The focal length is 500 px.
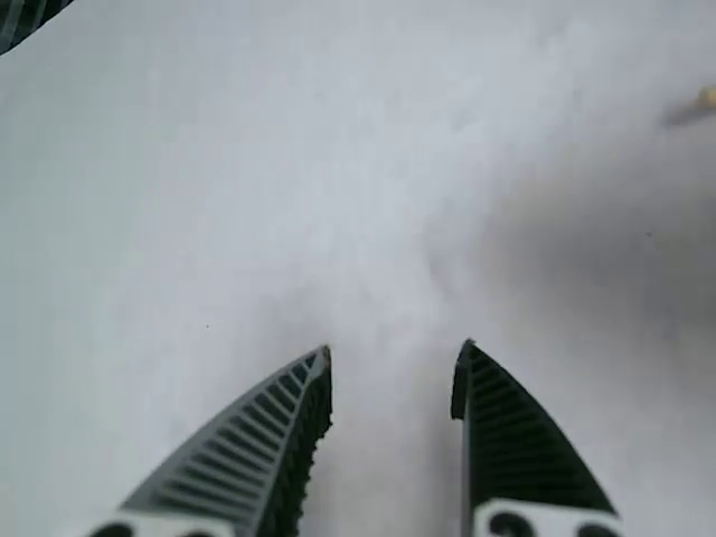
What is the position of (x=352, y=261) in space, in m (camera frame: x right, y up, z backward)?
(-0.002, 0.003, -0.183)

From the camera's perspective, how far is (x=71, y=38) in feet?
1.24

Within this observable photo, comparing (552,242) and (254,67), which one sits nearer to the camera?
(552,242)

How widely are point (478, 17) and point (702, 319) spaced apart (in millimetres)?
139

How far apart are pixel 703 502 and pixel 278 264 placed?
0.491 ft

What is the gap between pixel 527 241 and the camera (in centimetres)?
15.4

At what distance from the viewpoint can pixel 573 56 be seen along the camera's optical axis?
0.17 metres

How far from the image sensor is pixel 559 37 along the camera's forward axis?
17.7 centimetres

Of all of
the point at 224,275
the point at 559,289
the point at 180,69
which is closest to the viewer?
the point at 559,289

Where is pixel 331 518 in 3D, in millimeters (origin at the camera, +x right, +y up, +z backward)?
(-8, -74, -150)

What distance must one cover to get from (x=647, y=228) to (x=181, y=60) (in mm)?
262

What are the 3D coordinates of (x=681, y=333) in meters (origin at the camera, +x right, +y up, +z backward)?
(0.080, -0.016, -0.125)

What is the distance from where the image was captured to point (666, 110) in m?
0.15

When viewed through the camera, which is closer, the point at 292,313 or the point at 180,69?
the point at 292,313

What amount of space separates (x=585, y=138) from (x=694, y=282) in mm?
55

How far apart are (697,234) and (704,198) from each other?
1.1cm

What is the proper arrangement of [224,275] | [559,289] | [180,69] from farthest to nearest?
[180,69], [224,275], [559,289]

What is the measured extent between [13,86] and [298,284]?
357 millimetres

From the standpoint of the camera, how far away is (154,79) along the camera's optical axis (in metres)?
0.30

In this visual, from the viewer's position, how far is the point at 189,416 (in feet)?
0.64

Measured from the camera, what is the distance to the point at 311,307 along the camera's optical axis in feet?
0.60

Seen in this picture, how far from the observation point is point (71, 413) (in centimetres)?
22.2

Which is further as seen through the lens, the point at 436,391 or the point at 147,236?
the point at 147,236
